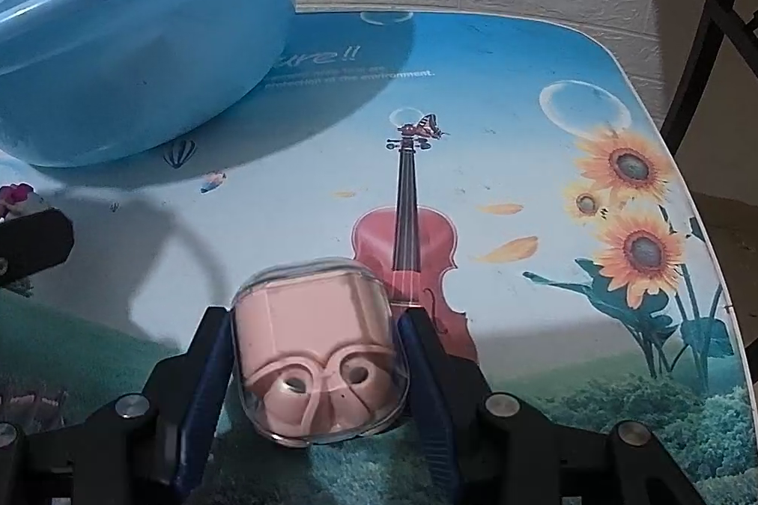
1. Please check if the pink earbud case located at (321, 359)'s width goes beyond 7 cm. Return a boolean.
False
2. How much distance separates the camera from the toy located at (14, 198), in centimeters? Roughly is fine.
15
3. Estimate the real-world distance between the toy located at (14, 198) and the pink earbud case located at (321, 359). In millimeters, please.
130
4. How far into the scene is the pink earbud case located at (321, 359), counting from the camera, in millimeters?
98
